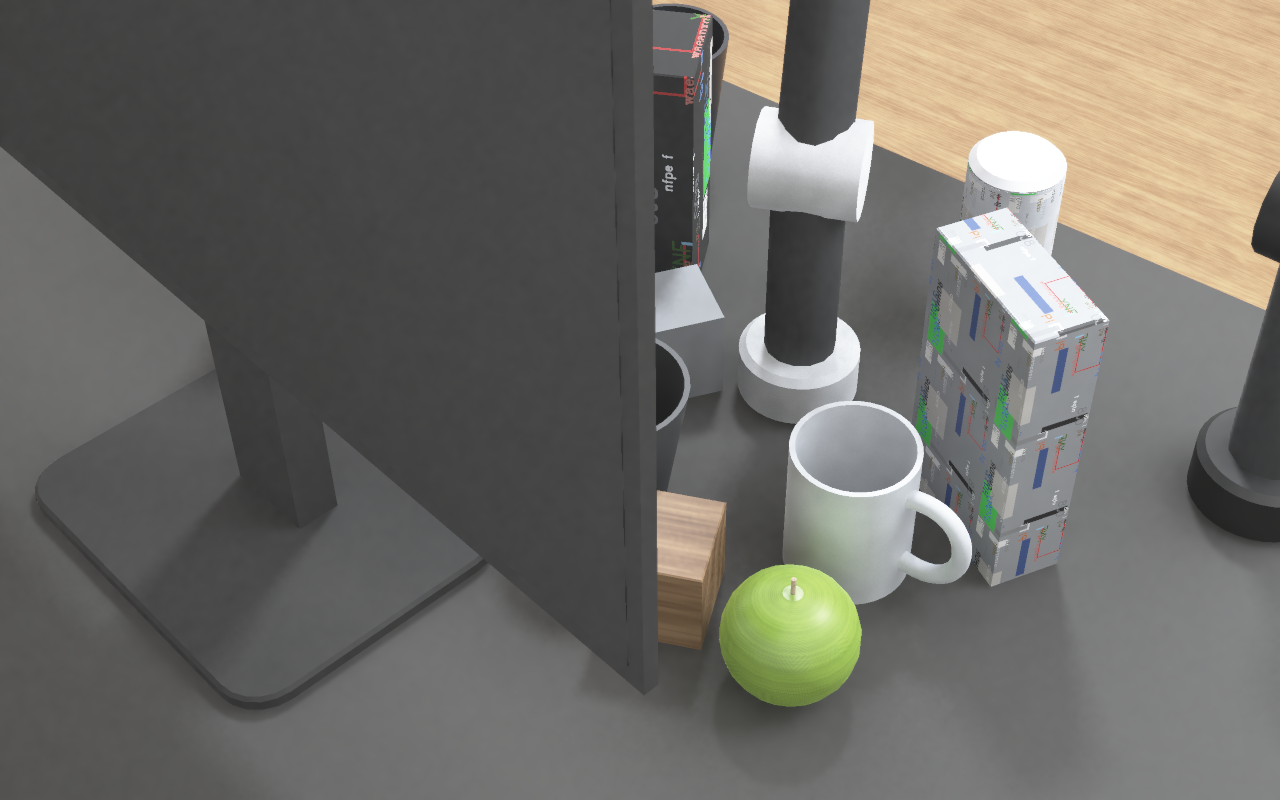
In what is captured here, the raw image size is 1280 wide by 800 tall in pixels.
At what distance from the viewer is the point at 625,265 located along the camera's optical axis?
61.3cm

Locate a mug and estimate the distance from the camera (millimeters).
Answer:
(866, 522), 938 millimeters

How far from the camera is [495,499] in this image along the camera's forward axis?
779 millimetres

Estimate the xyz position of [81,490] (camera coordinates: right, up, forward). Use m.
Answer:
(-0.303, -0.049, 1.033)

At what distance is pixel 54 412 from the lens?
1091 mm

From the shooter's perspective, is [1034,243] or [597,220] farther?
[1034,243]

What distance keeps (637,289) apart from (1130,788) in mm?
429

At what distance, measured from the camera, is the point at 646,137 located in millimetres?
577

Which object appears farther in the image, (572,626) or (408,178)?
(572,626)

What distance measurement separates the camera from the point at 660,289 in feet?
3.527

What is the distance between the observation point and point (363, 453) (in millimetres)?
863

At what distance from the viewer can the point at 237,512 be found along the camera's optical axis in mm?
1020

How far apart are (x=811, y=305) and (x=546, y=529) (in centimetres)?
31.8

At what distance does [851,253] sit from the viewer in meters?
1.183

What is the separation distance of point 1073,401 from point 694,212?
0.283 metres

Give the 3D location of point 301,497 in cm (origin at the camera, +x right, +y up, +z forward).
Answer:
(-17.8, -5.1, 99.8)

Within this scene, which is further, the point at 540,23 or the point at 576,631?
the point at 576,631

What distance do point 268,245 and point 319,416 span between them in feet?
0.311
